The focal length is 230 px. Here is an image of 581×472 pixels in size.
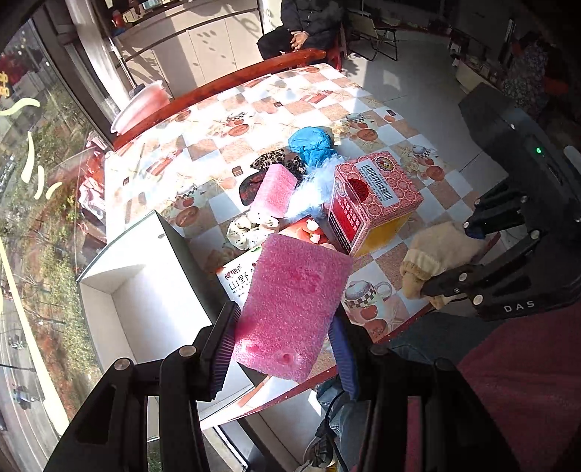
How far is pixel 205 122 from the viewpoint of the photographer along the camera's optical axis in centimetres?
52.3

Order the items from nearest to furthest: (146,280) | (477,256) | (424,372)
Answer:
(424,372) < (477,256) < (146,280)

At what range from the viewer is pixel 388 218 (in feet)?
0.744

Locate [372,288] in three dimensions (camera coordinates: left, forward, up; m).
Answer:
(-0.126, 0.330, -0.079)

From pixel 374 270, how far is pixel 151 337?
0.388 meters

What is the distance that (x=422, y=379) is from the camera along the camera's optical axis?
2.38 inches

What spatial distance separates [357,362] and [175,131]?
0.646 metres

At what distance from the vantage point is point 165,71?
1186 mm

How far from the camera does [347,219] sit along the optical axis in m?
0.274

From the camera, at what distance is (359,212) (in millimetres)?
236

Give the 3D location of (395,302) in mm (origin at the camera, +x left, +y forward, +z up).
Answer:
(-162, 315, -100)

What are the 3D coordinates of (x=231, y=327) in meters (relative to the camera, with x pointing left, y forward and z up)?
(0.027, 0.095, -0.041)

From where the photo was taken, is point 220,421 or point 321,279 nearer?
point 321,279

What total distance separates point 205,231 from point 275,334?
12.95 inches

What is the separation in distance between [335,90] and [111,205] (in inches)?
26.66

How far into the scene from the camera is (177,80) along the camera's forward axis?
131.7 centimetres

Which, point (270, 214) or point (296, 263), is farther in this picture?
point (270, 214)

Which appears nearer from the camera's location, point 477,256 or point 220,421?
point 477,256

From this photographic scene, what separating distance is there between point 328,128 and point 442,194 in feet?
0.944

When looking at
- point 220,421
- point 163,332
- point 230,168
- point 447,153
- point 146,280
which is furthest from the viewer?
point 447,153

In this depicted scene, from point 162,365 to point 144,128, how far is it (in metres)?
0.976

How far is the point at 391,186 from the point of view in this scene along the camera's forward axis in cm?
22.9

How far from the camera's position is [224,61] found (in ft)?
4.610
